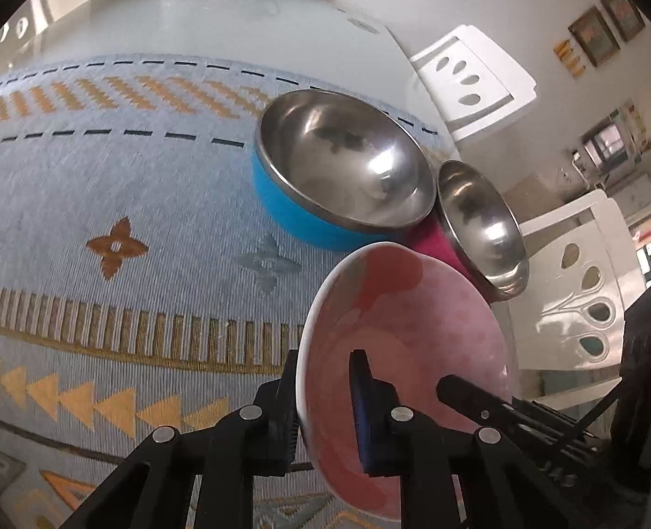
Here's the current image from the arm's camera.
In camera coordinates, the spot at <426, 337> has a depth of 0.179 meters.
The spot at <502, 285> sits 0.194 meters from the camera.
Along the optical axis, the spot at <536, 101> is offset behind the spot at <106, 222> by 0.195 meters.
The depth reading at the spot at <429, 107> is 0.396 meters.
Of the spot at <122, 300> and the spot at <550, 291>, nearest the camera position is the spot at <122, 300>.
